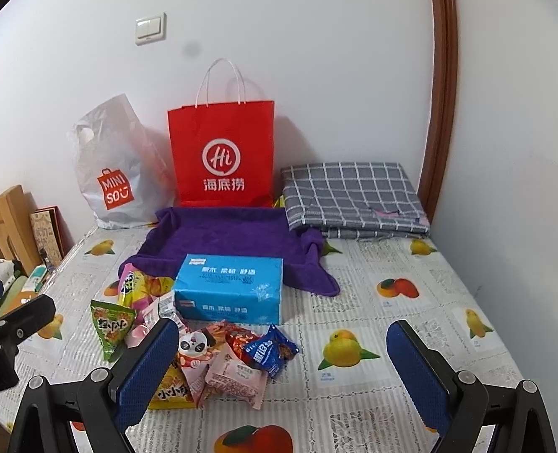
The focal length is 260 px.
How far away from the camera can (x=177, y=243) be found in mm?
516

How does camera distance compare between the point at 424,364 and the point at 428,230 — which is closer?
the point at 424,364

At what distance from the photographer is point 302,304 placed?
386 millimetres

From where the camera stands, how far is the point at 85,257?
1.526ft

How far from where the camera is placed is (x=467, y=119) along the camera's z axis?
0.509 meters

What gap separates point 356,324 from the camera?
0.348 metres

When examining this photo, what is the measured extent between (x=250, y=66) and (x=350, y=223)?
1.501 feet

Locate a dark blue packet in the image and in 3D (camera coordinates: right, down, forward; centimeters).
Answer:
(273, 351), at (-0.7, 15.0, 28.6)

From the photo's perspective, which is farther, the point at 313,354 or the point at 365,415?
the point at 313,354

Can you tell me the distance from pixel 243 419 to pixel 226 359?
0.075 metres

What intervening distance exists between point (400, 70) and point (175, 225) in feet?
2.347

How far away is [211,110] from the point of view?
0.488 metres

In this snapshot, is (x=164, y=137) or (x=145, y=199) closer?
(x=145, y=199)

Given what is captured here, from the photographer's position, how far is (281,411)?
0.769 feet

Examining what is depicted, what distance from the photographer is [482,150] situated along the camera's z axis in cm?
47.6

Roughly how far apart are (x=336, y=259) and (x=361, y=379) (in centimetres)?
25.0

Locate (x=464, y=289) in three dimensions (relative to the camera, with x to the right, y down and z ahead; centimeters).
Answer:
(36.4, 11.5, 39.9)

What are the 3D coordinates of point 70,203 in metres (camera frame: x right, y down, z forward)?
(-0.736, -0.100, 0.693)
